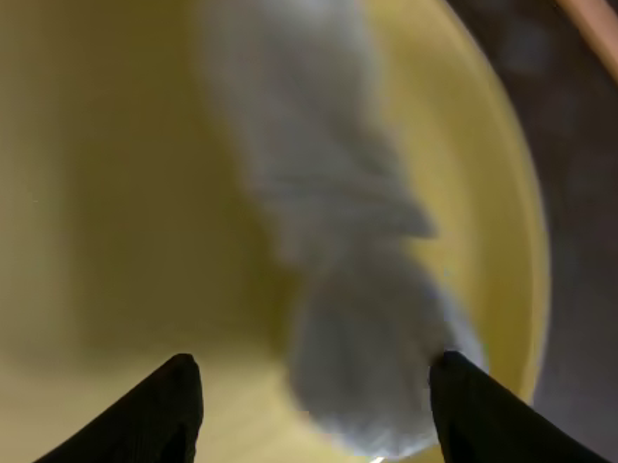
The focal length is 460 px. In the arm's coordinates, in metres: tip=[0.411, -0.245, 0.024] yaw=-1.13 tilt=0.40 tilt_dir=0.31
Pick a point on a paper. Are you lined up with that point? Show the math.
Paper: pixel (336, 243)
Where the gripper would land: (303, 344)
Gap right in the picture ~ 0.008 m
Gap up in the picture ~ 0.026 m
Picture right, in the arm's axes = (cos(yaw), sin(yaw)) = (cos(-1.13), sin(-1.13)) = (0.427, -0.904)
Picture up, in the arm's axes = (-sin(yaw), cos(yaw)) = (0.904, 0.427)
Move = gap right * picture right + gap up * picture up = 0.008 * (0.427, -0.904) + 0.026 * (0.904, 0.427) = (0.027, 0.004) m
New position = tip + move = (0.411, -0.245) + (0.027, 0.004) = (0.438, -0.241) m
Length of the move = sqrt(0.027**2 + 0.004**2) = 0.027 m
Lined up (within 0.02 m)? 0.027 >= 0.02, so no
